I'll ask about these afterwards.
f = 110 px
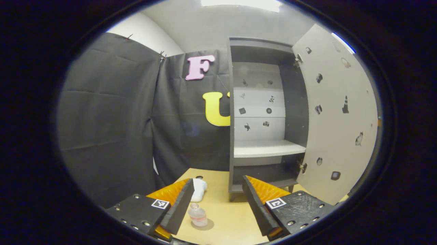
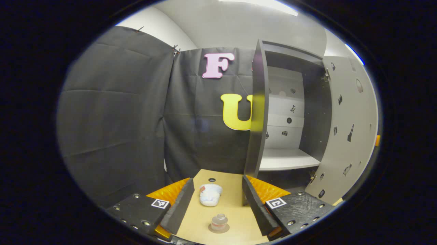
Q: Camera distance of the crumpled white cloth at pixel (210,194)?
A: Roughly 0.49 m from the viewpoint.
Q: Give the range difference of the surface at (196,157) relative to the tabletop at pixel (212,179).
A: I'd say 0.15 m.
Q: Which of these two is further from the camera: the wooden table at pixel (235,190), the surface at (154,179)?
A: Probably the surface at (154,179).
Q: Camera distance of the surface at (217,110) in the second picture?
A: Roughly 0.88 m from the viewpoint.
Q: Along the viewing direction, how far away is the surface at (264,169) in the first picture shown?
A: Estimated at 0.61 m.
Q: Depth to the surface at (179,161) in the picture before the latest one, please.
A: The surface at (179,161) in the picture before the latest one sits about 0.93 m away.
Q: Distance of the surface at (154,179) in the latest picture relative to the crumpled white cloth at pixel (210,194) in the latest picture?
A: Around 0.60 m.
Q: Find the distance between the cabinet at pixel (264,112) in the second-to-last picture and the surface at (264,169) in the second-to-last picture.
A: Around 0.43 m.
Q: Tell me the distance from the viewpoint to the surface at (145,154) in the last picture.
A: Looks like 0.71 m.
